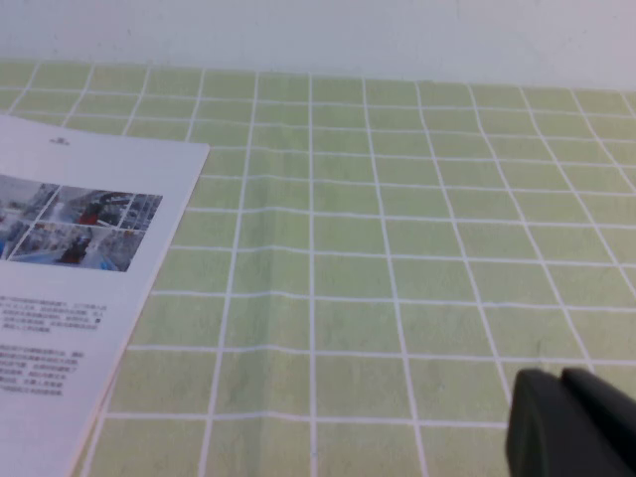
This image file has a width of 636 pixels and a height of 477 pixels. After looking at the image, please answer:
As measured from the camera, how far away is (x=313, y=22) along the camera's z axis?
21.41 inches

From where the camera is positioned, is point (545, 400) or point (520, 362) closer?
point (545, 400)

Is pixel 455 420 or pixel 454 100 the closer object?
pixel 455 420

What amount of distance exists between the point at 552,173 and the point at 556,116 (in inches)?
3.89

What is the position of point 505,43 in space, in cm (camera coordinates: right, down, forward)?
(17.3, -19.2, 55.8)

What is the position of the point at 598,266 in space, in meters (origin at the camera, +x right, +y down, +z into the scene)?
(0.182, 0.010, 0.392)

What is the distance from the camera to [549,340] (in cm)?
34.0

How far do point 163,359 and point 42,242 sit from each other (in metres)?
0.12

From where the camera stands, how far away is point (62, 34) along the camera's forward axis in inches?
21.75

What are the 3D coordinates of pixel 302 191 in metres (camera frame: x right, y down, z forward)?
(-0.010, -0.044, 0.433)

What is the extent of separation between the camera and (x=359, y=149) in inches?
18.98

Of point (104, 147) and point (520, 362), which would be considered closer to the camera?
point (520, 362)

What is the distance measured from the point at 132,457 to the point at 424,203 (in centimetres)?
26.0

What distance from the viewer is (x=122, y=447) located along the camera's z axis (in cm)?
27.2

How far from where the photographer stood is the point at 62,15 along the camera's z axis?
54.0 centimetres

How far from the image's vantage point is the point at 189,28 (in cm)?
54.8

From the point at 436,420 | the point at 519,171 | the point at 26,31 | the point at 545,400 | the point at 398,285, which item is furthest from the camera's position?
the point at 26,31

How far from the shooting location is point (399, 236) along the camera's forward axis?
401 mm

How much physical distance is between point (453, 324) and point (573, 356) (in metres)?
0.07

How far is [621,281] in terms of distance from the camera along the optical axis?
383mm

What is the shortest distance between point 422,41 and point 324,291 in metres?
0.31

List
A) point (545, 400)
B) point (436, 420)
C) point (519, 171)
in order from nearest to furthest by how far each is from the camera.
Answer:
point (545, 400) → point (436, 420) → point (519, 171)

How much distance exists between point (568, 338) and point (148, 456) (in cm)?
23.2
